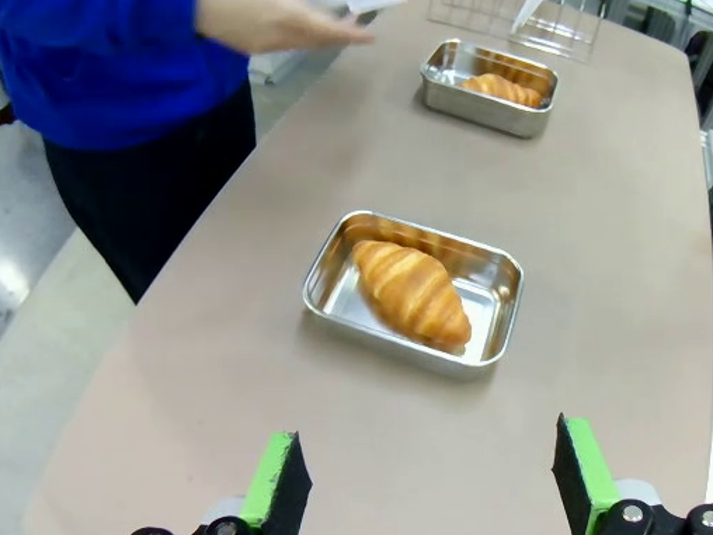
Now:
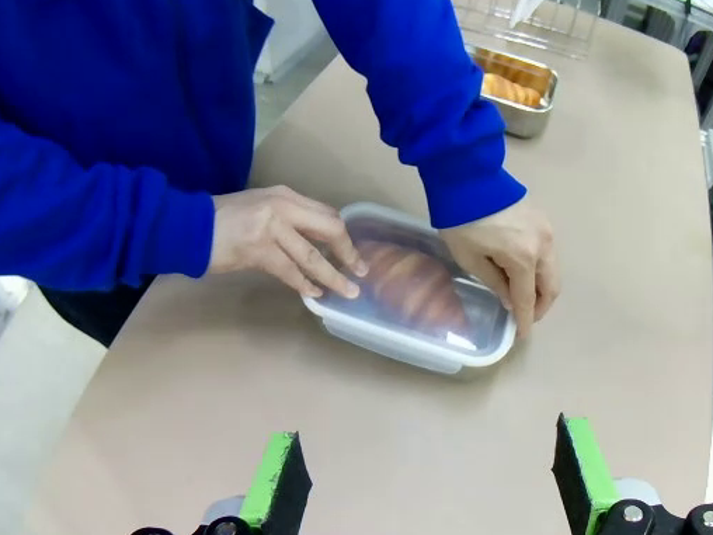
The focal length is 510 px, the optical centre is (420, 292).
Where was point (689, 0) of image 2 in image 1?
[690, 1]
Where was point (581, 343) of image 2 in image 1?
[581, 343]
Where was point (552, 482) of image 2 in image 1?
[552, 482]
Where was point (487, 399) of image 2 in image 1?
[487, 399]
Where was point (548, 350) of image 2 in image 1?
[548, 350]
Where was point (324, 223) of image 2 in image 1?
moved
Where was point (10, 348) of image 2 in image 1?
[11, 348]
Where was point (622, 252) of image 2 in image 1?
[622, 252]
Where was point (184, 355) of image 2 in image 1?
[185, 355]
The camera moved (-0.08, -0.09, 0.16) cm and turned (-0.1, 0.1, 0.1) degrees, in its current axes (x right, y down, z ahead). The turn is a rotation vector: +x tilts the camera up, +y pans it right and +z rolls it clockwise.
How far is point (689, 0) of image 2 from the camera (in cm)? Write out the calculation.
Same point in image 1: (690, 1)
Lens distortion: too large to triangulate
Depth by eye ≈ 135.6 cm
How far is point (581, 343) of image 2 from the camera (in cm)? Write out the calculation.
Same point in image 1: (581, 343)
Lens distortion: small
With the camera's turn undone = (581, 343) rotated by (0.1, -0.1, -0.1) degrees = (580, 342)
Disparity in x = 580 − 581 = -1 px, too small to triangulate
Depth by eye ≈ 49.8 cm
